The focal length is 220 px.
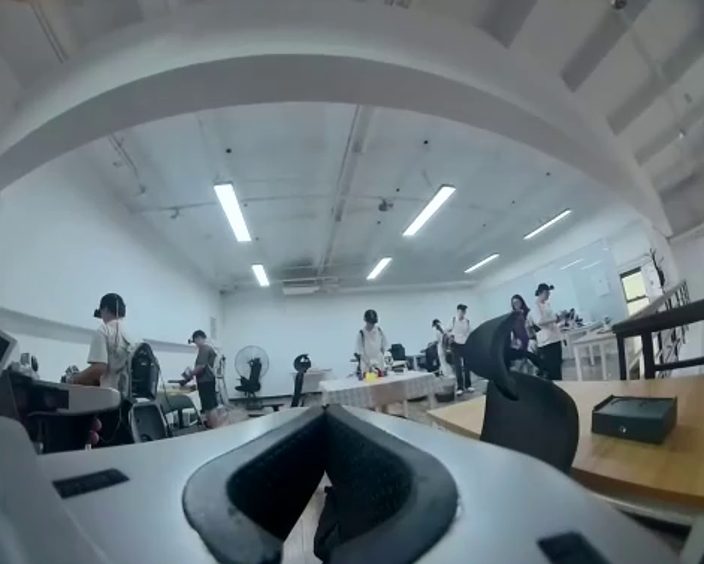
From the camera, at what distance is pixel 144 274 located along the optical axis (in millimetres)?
2469

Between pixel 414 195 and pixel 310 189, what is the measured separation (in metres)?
1.982

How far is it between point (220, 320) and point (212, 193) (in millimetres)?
3770

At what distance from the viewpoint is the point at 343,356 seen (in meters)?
5.602

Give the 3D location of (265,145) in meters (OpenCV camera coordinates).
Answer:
(-0.976, -1.615, 2.332)

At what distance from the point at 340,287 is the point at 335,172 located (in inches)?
136.69

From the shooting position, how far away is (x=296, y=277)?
5.727 metres

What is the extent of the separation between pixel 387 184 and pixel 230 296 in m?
4.730

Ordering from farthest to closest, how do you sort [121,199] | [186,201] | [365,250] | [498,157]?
[365,250] → [498,157] → [186,201] → [121,199]

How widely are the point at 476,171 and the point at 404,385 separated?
366.1 centimetres

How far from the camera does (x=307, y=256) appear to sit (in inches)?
208.48

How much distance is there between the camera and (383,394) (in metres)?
2.185

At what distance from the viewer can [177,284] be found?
3.416 m

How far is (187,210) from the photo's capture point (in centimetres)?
280.5

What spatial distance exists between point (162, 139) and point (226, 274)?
3.829 meters

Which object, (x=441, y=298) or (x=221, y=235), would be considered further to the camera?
(x=441, y=298)

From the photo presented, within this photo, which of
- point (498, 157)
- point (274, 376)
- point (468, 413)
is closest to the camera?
point (468, 413)

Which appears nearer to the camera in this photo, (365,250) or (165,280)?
(165,280)

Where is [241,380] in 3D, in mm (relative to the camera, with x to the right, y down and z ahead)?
(-2647, 2393, 4783)

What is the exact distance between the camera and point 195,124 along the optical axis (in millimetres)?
1753

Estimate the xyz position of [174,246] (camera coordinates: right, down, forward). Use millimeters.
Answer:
(-3143, -688, 3316)

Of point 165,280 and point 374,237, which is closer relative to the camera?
point 165,280

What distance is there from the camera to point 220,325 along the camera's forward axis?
523.2cm
